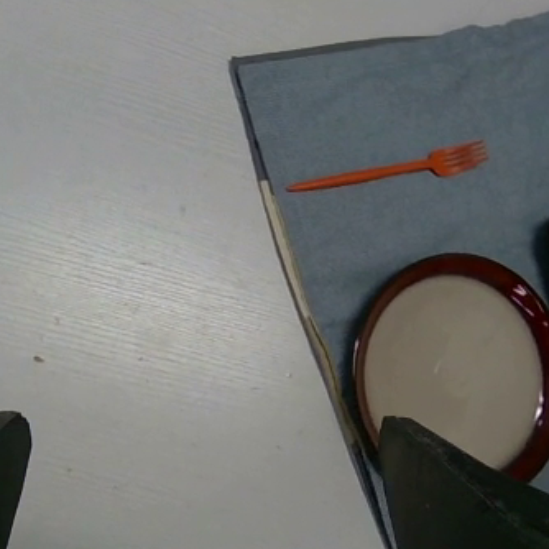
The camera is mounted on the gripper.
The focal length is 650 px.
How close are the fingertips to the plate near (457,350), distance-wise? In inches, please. Estimated at 17.0 inches.
